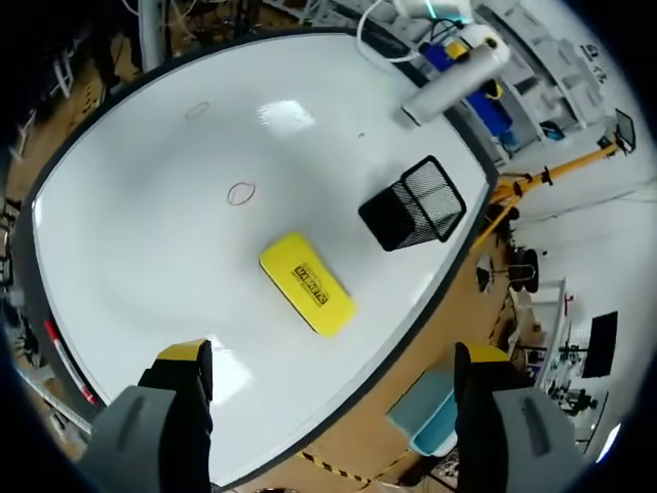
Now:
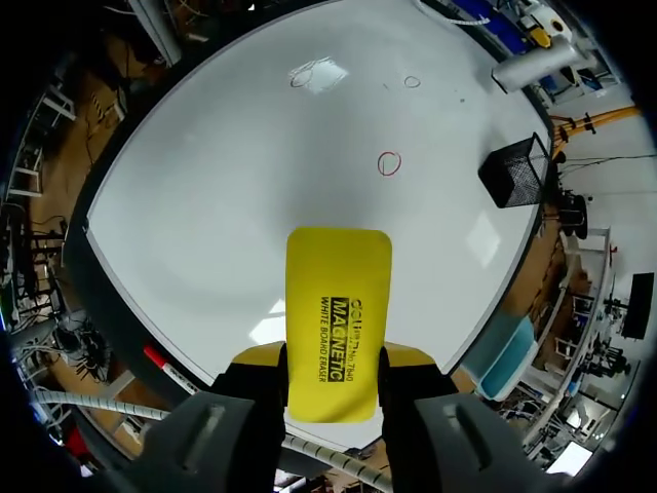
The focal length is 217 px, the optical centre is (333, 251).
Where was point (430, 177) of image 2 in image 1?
[286, 210]
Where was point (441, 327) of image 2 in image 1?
[290, 378]
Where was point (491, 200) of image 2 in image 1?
[375, 242]
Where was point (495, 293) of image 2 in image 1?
[375, 349]
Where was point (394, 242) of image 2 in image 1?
[228, 274]
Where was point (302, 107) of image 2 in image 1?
[185, 137]
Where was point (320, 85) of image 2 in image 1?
[209, 118]
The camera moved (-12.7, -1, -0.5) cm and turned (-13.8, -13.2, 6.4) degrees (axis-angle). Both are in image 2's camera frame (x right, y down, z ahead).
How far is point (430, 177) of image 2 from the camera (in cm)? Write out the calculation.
Match in image 1: (286, 210)
Lens distortion: too large to triangulate
Depth ≈ 23.8 cm
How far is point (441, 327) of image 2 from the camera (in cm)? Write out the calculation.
Match in image 1: (290, 378)
Lens distortion: too large to triangulate
Depth ≈ 25.1 cm
